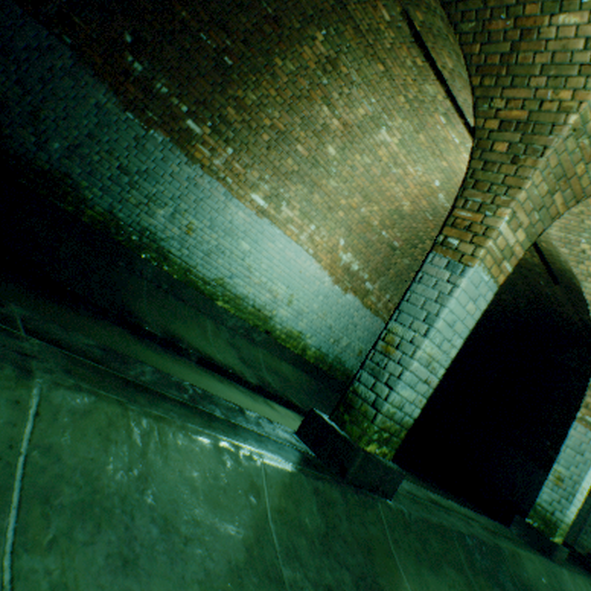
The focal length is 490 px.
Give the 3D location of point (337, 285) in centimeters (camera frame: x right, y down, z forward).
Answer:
(88, -25, 983)

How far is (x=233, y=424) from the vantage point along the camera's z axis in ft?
10.1

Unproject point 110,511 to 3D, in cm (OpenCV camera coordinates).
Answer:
(-64, 74, 190)

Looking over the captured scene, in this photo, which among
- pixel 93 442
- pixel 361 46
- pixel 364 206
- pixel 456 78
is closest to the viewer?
pixel 93 442

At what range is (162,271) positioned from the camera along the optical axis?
759cm

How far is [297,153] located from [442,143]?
238 cm

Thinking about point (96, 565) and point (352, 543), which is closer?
point (96, 565)

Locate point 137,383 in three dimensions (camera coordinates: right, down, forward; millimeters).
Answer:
(-792, 428, 2660)

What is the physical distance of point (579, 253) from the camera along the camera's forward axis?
7.18 metres

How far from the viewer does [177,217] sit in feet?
24.7

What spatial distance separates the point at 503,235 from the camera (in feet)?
12.1

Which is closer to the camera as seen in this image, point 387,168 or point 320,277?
point 387,168

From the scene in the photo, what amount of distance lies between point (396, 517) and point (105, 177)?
18.2 ft

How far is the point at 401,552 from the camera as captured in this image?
3.45 m

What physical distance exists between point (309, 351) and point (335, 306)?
3.37 feet

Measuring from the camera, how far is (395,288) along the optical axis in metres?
10.8

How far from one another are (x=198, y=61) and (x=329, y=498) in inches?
234

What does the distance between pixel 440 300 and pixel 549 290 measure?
24.8ft

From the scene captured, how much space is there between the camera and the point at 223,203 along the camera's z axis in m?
7.83

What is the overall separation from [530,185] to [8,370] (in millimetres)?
3521

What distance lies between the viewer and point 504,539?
583 centimetres

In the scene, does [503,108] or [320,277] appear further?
[320,277]

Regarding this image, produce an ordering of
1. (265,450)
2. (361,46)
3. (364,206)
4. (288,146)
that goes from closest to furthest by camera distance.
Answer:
(265,450), (361,46), (288,146), (364,206)
